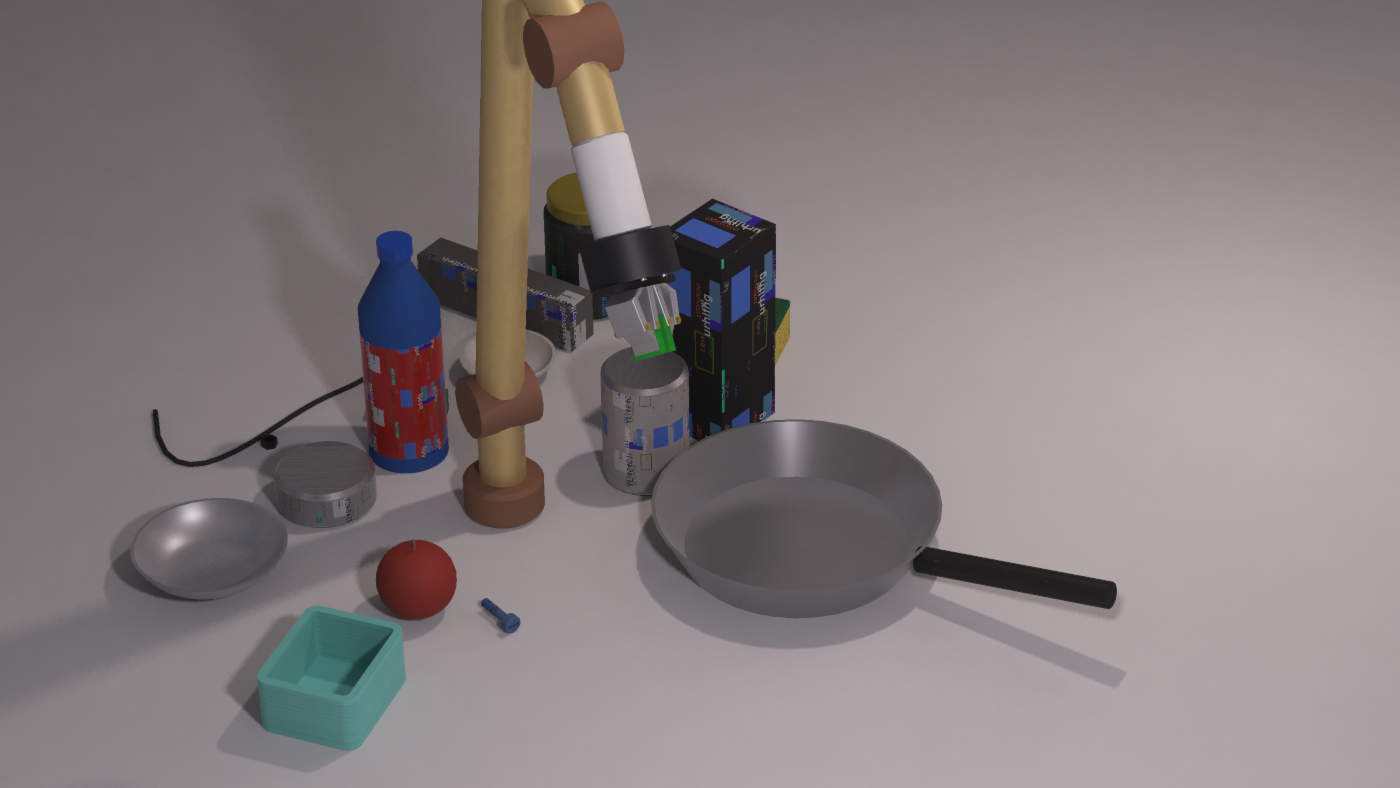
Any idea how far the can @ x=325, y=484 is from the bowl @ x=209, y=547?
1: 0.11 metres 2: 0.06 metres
1
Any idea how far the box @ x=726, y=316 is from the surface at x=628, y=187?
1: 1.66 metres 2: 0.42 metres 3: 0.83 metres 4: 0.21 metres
2
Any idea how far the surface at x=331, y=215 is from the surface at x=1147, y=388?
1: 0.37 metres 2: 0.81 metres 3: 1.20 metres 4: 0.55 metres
2
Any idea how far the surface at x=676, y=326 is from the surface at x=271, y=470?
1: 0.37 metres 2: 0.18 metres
1
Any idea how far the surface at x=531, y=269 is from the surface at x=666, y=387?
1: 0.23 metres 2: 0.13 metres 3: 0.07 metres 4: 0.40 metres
4
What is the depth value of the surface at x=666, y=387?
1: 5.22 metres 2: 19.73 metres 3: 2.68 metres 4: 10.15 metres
3
